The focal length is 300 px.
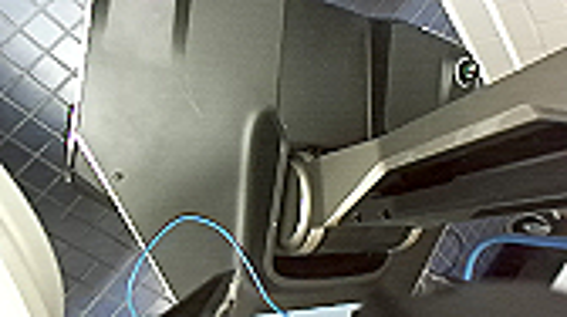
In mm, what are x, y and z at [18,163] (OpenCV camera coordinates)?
(-465, -4, 534)

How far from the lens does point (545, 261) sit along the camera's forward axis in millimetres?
1003

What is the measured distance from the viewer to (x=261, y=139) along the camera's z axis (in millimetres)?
383

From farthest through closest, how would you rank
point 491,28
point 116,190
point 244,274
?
point 491,28
point 244,274
point 116,190

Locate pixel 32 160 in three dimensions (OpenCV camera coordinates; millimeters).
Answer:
(-448, -10, 542)

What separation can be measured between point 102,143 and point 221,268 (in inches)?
7.78

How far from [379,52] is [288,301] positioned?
420 millimetres

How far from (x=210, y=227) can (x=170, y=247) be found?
5.1cm

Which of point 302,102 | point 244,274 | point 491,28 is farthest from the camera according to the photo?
point 491,28

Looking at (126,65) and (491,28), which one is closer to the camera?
(126,65)

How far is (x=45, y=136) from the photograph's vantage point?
54.6 centimetres

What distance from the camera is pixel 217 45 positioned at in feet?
1.225

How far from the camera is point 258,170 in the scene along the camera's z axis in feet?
1.253

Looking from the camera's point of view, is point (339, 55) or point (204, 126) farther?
point (339, 55)

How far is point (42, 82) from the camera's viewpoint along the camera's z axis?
53.4 centimetres

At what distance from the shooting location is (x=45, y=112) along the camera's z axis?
0.541 metres

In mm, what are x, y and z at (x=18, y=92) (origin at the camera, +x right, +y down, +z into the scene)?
(-454, -127, 521)

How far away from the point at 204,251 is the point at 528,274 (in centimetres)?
114.1

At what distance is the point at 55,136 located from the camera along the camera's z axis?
1.811ft

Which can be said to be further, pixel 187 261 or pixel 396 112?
pixel 396 112

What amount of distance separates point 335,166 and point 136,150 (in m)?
0.218

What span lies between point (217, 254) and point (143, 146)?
155 millimetres

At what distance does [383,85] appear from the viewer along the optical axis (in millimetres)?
496
